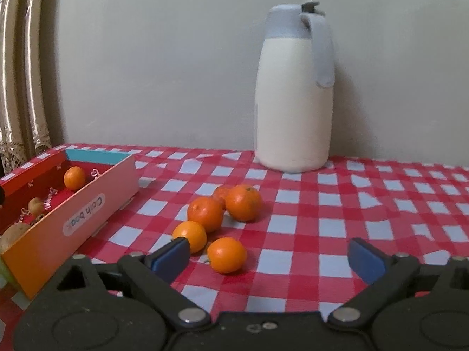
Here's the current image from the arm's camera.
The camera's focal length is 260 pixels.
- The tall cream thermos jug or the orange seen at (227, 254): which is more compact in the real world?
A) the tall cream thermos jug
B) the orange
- B) the orange
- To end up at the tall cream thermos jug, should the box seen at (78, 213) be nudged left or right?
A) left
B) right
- B) right
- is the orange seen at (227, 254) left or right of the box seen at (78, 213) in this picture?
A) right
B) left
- A) right
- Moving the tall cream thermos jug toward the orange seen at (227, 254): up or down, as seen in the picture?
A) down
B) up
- A) down
